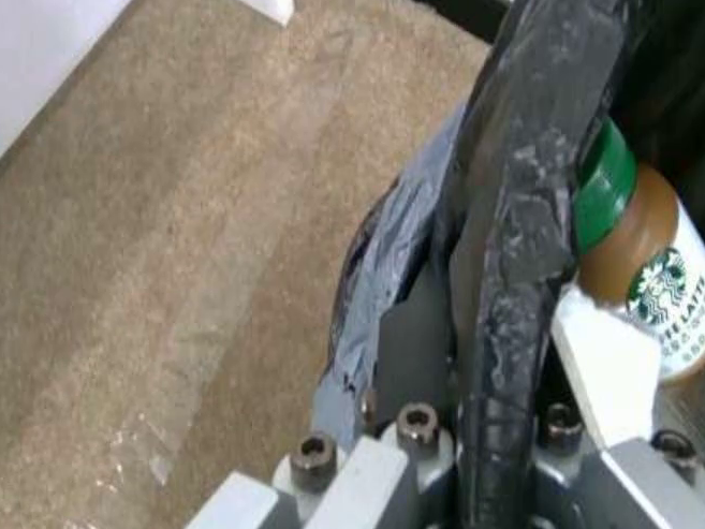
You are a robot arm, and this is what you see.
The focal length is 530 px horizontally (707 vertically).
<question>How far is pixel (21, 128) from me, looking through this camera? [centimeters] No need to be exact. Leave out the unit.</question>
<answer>50</answer>
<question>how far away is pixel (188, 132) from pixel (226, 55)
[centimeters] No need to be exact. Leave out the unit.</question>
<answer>9</answer>
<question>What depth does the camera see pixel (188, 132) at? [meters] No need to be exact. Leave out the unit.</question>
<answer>0.54</answer>
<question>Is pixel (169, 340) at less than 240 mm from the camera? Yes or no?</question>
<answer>No</answer>
